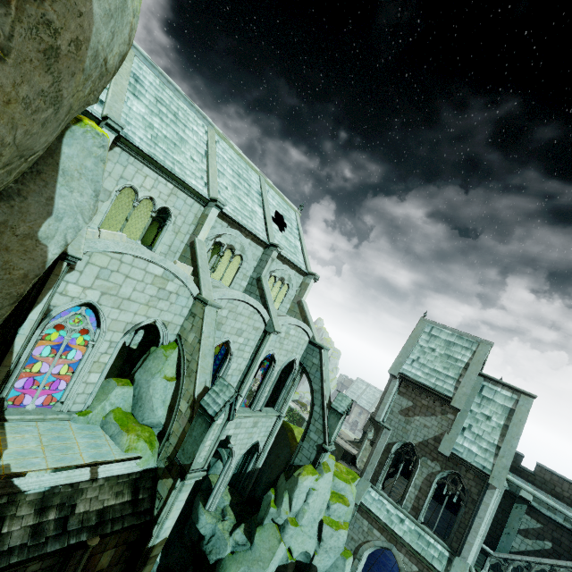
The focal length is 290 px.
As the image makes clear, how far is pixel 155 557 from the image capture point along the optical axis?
35.9ft

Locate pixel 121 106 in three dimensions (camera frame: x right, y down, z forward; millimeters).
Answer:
(-7607, -8312, 13266)

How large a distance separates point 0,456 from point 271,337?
12634 millimetres

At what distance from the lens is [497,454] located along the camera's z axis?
749 inches

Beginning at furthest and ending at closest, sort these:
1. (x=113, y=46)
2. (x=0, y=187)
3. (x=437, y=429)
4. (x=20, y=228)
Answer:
(x=437, y=429), (x=20, y=228), (x=113, y=46), (x=0, y=187)

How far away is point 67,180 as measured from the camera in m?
6.25

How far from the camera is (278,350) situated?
20625mm

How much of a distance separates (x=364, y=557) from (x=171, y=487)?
1789cm

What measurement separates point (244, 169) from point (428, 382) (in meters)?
21.9

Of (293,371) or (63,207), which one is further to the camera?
(293,371)

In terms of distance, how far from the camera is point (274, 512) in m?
18.3

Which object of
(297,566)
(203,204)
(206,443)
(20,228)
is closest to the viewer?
(20,228)

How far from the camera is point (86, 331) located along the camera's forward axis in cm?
2397

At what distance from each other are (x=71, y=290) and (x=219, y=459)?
20403 millimetres

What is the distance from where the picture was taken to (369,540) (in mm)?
20484

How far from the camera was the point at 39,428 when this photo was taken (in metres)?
10.4

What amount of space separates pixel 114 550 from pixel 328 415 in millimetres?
13810

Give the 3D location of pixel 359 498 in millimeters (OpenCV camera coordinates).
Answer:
(5511, 15864, 21375)

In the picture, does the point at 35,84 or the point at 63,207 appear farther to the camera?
the point at 63,207

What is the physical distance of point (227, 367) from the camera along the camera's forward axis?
17.3 metres

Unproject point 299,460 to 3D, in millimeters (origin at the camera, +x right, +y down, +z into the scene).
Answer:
(986, 12438, 20359)

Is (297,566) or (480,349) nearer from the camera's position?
(297,566)

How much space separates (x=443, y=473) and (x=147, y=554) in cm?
1888
